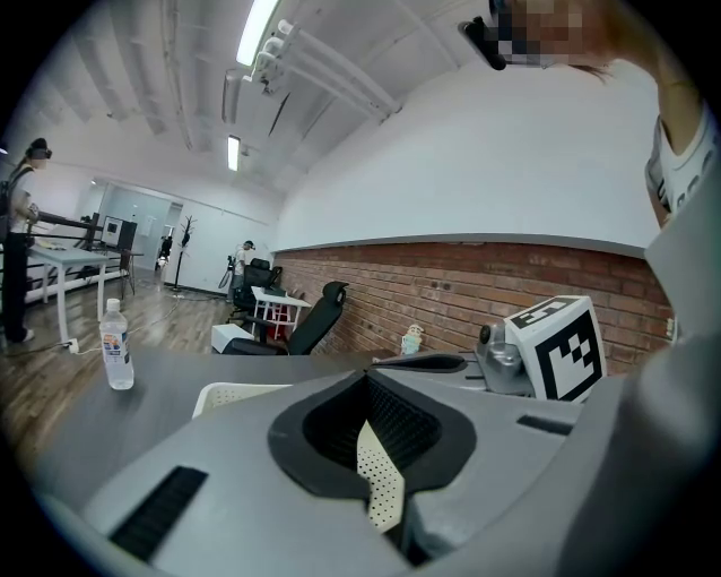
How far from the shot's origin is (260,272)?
288.2 cm

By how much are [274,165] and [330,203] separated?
2.627m

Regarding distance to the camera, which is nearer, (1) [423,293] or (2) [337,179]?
(1) [423,293]

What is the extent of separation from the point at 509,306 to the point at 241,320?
3429 mm

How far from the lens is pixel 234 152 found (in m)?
2.124

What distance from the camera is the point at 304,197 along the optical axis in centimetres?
267.8

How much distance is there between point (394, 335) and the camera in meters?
1.008

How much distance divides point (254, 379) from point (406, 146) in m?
1.586

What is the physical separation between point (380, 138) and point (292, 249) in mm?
2039

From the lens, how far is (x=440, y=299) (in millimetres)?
836

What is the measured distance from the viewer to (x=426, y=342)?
0.847 meters

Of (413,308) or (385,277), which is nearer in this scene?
(413,308)

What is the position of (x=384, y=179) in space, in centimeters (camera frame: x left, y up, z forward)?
(-18.1, 81.3, 113.7)

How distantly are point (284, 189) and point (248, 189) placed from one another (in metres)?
0.974

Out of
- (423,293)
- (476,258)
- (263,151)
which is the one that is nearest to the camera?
(476,258)

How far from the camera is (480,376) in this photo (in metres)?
0.106

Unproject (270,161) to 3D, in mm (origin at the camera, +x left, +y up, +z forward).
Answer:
(1889, 2672, 2847)

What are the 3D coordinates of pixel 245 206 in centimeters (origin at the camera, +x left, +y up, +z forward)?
(299.5, 213.6, 371.5)

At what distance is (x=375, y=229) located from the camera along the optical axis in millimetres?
1109

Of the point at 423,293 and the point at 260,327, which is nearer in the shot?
the point at 423,293

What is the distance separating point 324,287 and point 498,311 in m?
1.146

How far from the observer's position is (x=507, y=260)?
0.609 meters

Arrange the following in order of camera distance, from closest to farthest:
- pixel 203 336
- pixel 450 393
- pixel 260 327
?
pixel 450 393
pixel 260 327
pixel 203 336
